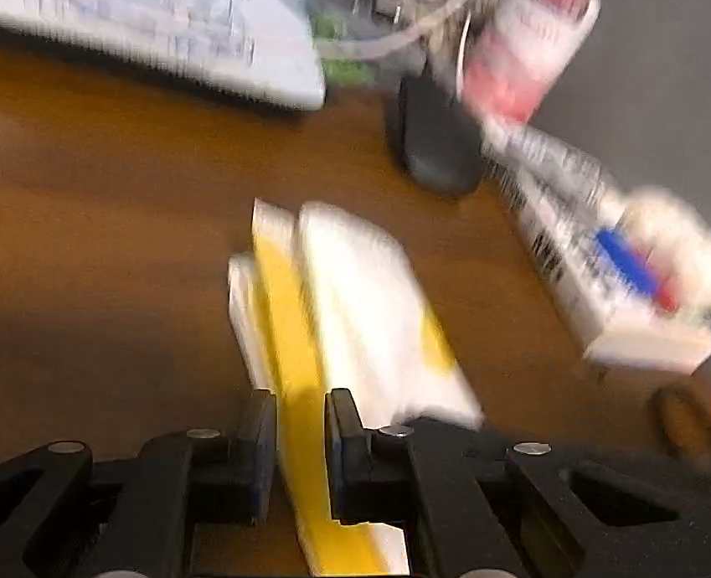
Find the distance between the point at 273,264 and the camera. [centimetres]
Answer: Looks like 19.6 centimetres.
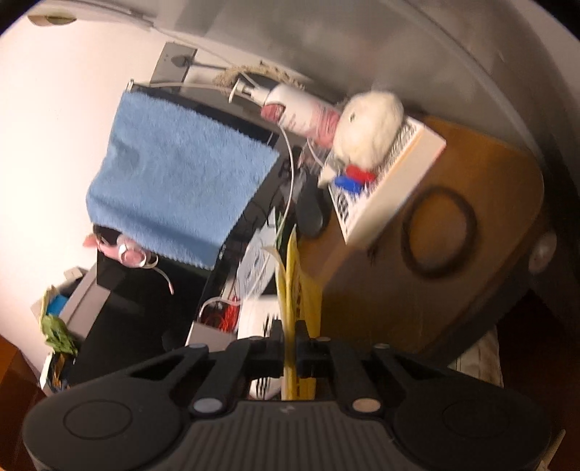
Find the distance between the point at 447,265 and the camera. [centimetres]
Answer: Looks like 14.2 centimetres.
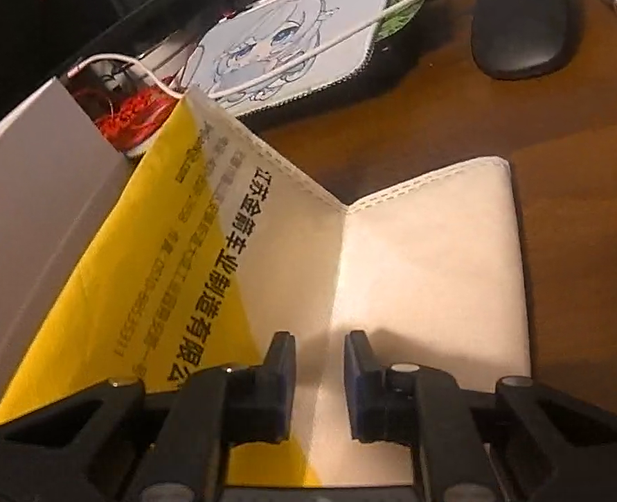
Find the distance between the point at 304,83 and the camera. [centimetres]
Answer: Looks like 28.3 centimetres.
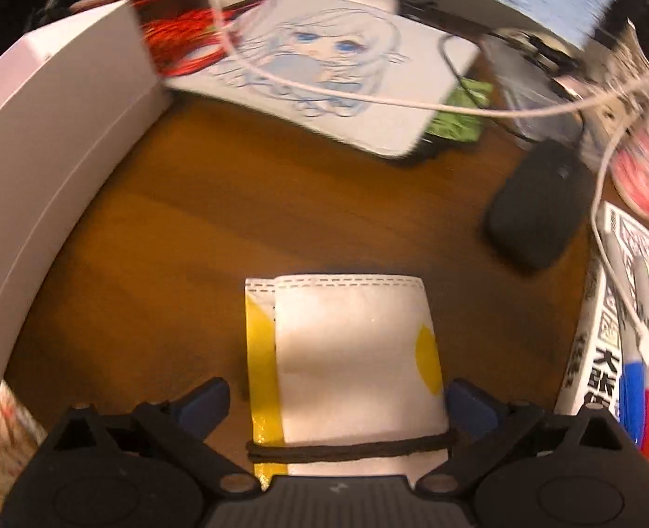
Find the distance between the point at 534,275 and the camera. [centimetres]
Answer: Looks like 19.2 centimetres.
